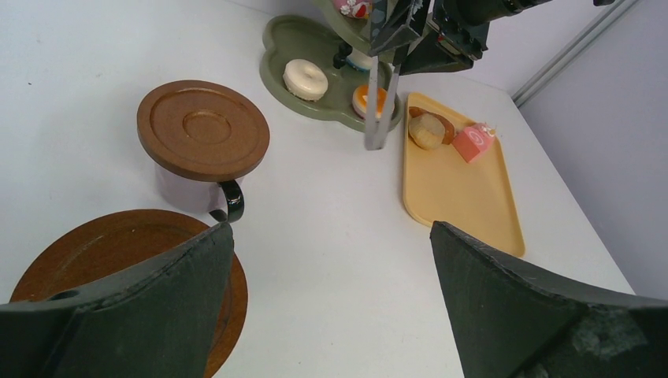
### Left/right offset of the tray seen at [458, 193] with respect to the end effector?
right by 8.0 inches

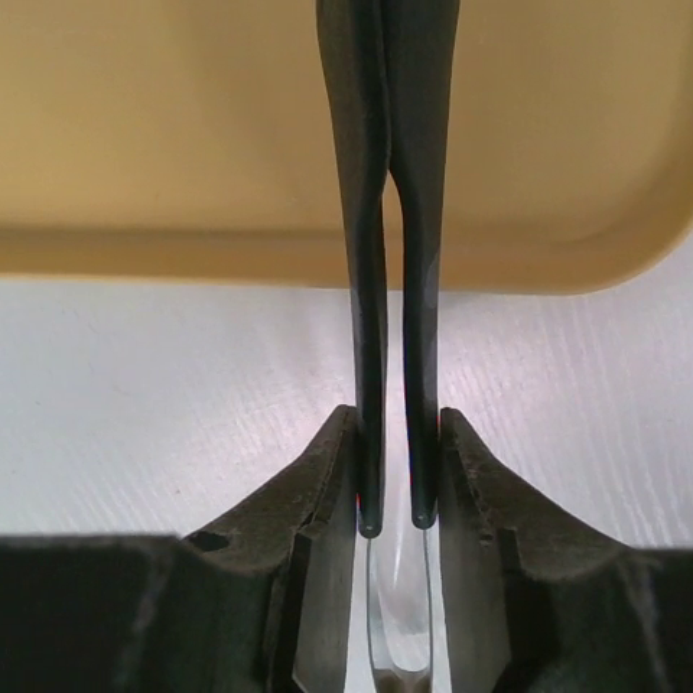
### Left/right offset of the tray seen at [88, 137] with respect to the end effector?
left by 3.1 inches

